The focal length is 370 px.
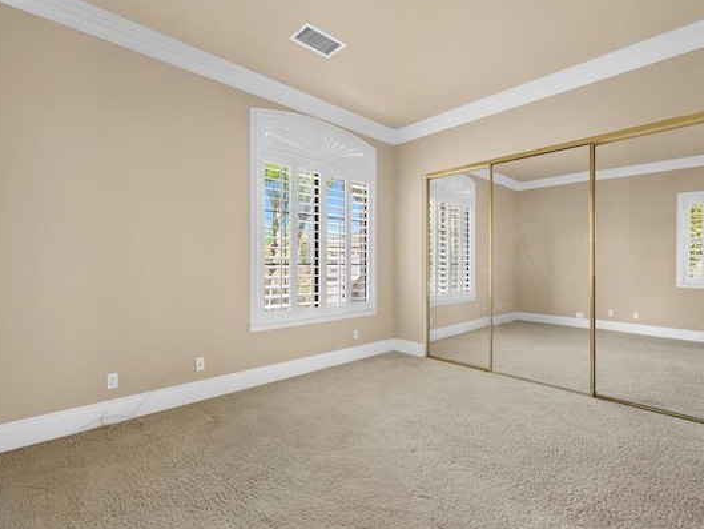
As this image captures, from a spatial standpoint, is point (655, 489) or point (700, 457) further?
point (700, 457)

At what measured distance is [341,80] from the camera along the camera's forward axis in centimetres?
354

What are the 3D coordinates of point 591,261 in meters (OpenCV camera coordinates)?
(2.17, -0.02, 3.46)

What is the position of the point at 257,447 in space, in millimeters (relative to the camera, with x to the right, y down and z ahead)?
(-620, 1190, 2322)

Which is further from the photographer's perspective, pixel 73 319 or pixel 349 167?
pixel 349 167

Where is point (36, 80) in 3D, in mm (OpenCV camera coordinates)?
(-2058, -1195, 2287)

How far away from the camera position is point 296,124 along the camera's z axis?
3.76m

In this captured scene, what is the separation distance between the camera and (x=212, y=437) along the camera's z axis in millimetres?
2427

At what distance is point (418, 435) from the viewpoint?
256cm

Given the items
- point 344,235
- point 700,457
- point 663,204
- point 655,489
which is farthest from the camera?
point 344,235

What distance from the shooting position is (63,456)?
2.11m

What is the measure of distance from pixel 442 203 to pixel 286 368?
2680mm

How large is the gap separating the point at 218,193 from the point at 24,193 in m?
1.33

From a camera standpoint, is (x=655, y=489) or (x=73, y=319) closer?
(x=655, y=489)

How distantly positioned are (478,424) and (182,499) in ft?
6.73

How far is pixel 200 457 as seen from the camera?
85.5 inches

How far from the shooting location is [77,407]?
240 cm

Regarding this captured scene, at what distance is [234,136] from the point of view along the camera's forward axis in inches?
130

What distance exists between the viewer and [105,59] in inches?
102

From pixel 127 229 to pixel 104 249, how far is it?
0.21 meters

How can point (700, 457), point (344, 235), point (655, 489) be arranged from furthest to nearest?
point (344, 235)
point (700, 457)
point (655, 489)

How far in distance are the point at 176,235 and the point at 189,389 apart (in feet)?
4.23

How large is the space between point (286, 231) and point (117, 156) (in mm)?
1549
